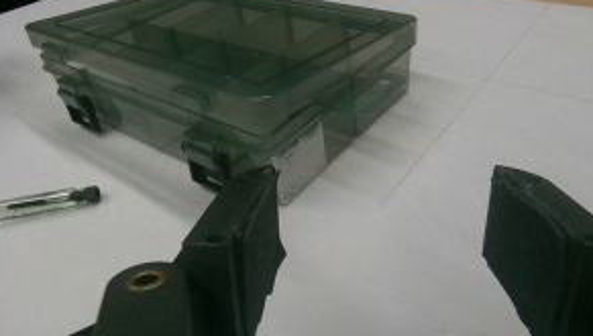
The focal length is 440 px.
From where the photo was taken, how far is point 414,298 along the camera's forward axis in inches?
6.45

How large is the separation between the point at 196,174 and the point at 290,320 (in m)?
0.094

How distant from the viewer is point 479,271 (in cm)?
16.8

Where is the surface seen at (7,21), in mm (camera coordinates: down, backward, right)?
(-146, -487, -288)

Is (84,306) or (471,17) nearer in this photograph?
(84,306)

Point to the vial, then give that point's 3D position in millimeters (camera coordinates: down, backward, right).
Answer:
(45, 202), at (18, -235, -123)

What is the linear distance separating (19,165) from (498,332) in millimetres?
269

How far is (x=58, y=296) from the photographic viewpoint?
193mm

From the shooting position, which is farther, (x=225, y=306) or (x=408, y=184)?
(x=408, y=184)

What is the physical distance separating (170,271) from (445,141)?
194mm

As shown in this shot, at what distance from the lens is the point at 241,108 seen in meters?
0.186

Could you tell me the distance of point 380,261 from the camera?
0.180 m

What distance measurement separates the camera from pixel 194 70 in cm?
20.4

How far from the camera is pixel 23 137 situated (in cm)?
30.0

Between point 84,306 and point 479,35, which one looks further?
point 479,35

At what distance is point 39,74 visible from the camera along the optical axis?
0.375 m

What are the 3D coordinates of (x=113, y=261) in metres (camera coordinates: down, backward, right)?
(0.042, -0.203, -0.080)
